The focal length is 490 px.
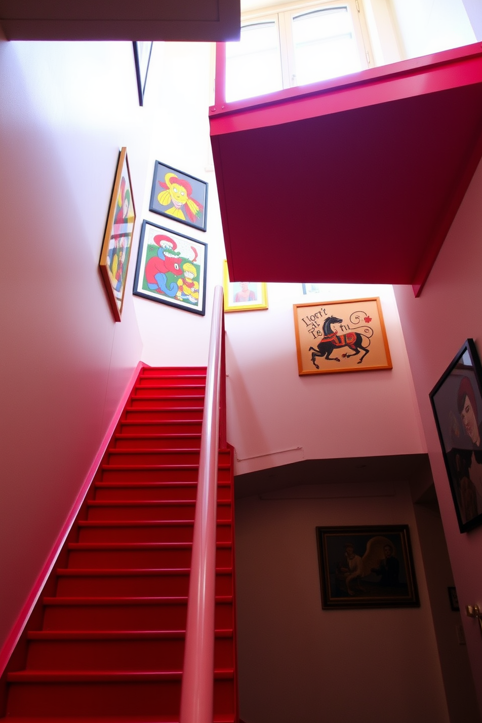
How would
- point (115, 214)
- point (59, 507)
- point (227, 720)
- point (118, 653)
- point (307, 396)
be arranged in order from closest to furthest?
point (227, 720), point (118, 653), point (59, 507), point (115, 214), point (307, 396)

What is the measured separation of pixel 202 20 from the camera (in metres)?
1.70

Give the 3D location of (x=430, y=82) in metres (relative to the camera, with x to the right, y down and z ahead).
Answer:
(0.86, -1.27, 2.22)

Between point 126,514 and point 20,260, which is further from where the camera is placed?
point 126,514

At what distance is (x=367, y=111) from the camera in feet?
7.51

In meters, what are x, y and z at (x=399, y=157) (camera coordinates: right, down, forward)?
(0.80, -1.03, 2.46)

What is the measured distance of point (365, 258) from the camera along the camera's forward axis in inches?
125

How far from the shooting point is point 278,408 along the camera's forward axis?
444cm

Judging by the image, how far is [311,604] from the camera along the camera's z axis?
14.1 feet

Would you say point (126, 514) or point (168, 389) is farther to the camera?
point (168, 389)

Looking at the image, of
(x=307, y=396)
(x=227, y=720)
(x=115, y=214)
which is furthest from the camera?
(x=307, y=396)

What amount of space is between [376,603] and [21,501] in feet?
11.0

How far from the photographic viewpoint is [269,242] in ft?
10.2

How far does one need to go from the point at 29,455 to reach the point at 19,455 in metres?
0.09

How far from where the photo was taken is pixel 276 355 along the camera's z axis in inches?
186

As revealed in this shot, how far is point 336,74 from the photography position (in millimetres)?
2544

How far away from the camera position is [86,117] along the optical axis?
3.09m

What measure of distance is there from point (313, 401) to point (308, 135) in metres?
2.49

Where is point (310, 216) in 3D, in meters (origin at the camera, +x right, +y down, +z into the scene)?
(0.40, -0.85, 2.86)

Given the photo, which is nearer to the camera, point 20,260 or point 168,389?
point 20,260

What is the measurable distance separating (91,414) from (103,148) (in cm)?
188

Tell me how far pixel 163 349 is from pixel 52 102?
112 inches

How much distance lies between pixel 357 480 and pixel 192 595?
3.88 m
